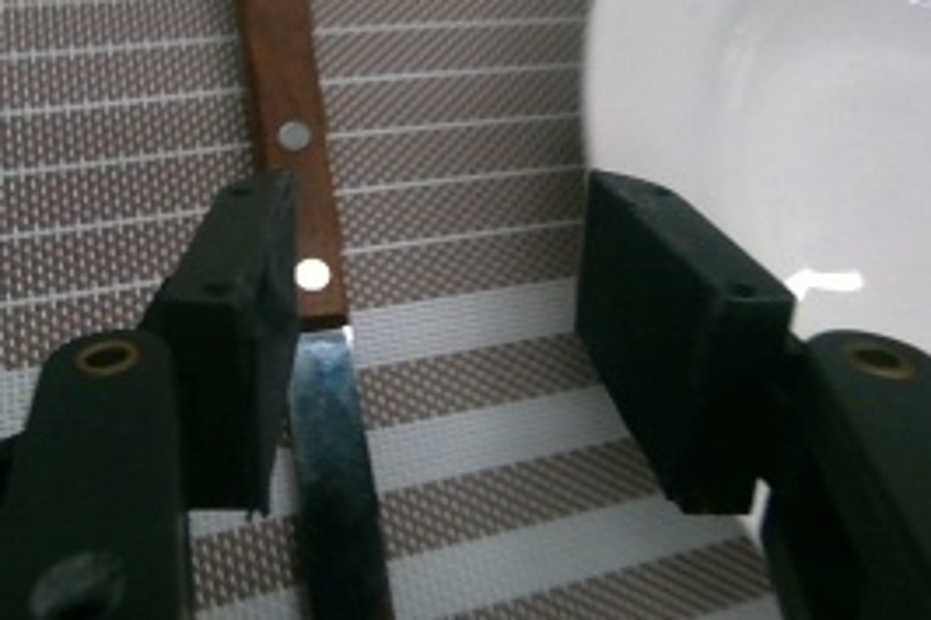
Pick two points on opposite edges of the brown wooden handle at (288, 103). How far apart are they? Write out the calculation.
Actual size ~ 1.4 cm
Edge pixels: (252, 108), (321, 99)
Apparent size = sqrt((321 - 252)**2 + (108 - 99)**2) = 70 px
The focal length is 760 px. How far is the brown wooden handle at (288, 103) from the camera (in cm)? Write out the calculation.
Depth = focal length * actual size / apparent size = 760 * 1.4 / 70 = 15.2 cm
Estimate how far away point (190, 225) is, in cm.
15.2
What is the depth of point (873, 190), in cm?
18.2
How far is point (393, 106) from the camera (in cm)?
17.1
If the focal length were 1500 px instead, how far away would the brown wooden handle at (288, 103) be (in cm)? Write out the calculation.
Depth = focal length * actual size / apparent size = 1500 * 1.4 / 70 = 30.0 cm
